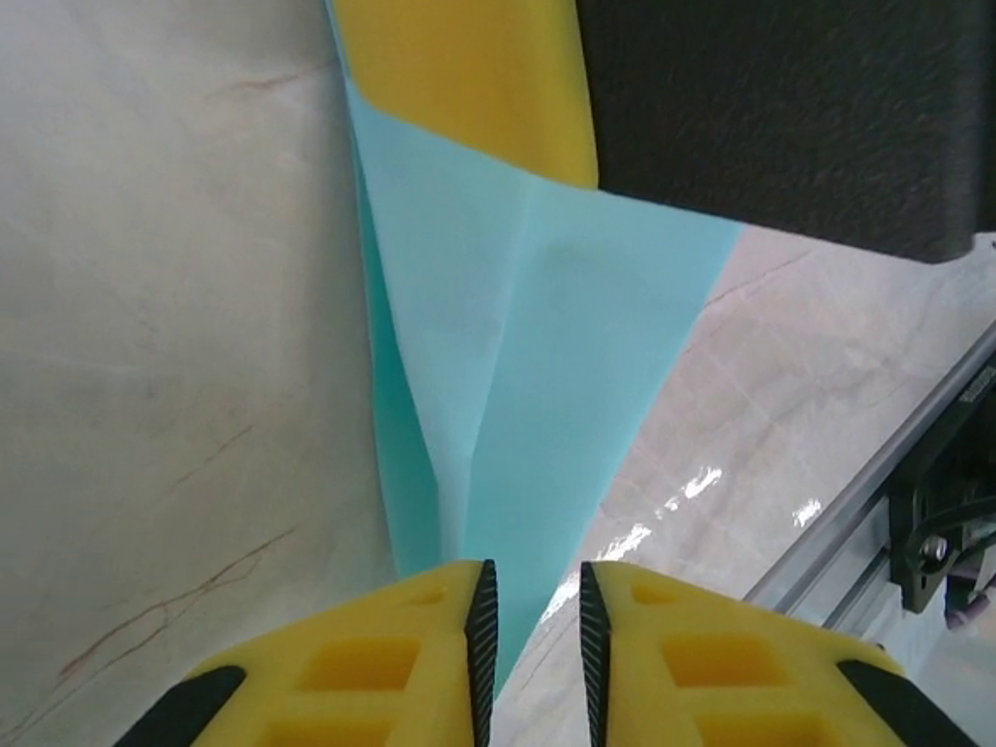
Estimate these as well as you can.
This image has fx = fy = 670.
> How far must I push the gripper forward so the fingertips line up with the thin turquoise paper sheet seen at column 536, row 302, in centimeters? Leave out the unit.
5.1
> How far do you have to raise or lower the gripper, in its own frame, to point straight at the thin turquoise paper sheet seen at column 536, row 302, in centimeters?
up by 2.3
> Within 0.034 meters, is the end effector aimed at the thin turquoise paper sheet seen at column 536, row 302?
Yes
